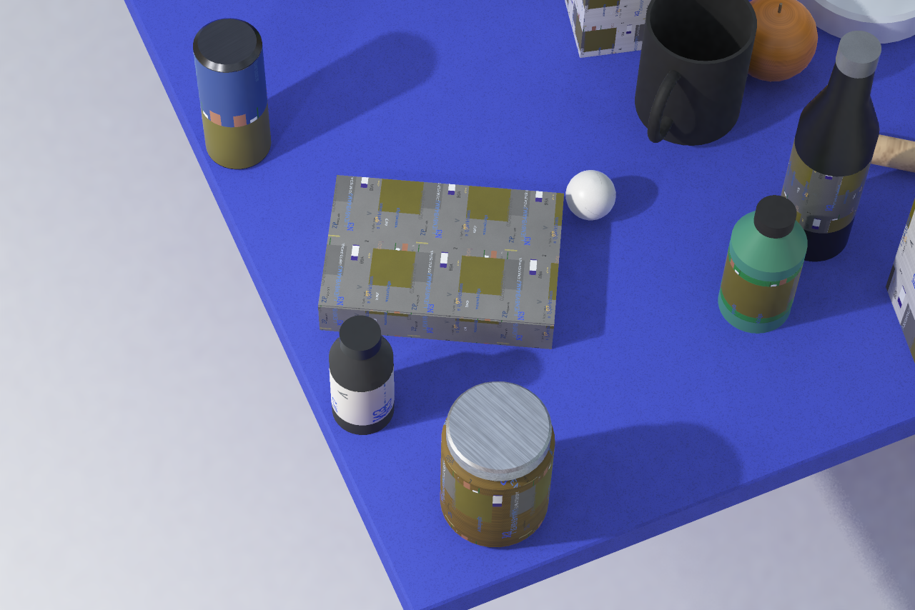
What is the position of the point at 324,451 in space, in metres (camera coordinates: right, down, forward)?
(-0.144, 0.157, 2.390)

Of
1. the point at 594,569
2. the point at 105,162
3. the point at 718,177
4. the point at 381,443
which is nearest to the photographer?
the point at 381,443

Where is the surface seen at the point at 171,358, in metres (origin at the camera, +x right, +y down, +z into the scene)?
(-0.316, 0.059, 2.450)

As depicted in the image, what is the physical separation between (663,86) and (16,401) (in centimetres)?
97.7

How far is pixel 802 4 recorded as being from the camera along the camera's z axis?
182.7cm

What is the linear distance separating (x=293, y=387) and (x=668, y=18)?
2.594 ft

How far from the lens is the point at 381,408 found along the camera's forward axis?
1.64 m

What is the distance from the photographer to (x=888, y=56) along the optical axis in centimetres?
186.9

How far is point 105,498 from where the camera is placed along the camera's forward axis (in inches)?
92.71

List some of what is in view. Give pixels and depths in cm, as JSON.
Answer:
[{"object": "bottle", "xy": [835, 148], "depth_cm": 163.5}, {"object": "jar", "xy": [496, 464], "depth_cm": 152.3}]

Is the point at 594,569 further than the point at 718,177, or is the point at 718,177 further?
the point at 594,569

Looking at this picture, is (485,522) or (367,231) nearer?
(485,522)

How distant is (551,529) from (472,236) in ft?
0.80

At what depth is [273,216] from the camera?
1.77 meters

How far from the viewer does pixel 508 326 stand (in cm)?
168.6

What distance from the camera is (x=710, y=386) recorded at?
5.555 feet

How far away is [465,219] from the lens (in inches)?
68.12

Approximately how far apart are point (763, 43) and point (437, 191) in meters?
0.30
